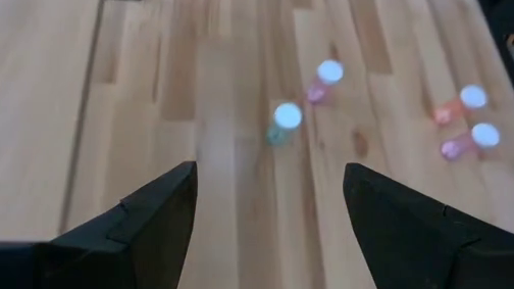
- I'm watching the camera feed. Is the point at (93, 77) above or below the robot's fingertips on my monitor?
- The point at (93, 77) appears above the robot's fingertips in the picture.
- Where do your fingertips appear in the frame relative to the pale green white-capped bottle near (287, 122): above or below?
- The fingertips appear below the pale green white-capped bottle near (287, 122) in the frame.
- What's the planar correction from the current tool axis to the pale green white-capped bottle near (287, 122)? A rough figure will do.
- Move the gripper 3 cm right and 5 cm down.
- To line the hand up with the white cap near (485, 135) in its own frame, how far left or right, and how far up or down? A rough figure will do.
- The alignment correction needed for the white cap near (485, 135) in the gripper's own frame is 24 cm right and 8 cm down.
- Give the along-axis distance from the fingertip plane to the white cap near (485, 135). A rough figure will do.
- Something like 23 cm.
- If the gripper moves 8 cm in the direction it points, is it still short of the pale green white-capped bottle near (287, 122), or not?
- Yep
